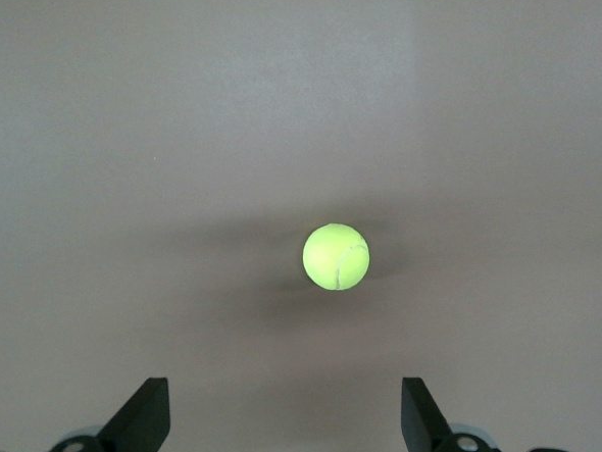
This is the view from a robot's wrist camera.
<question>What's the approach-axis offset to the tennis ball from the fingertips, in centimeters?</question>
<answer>20.9 cm</answer>
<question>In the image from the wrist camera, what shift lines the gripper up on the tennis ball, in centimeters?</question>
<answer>right: 3.3 cm, then up: 2.3 cm</answer>
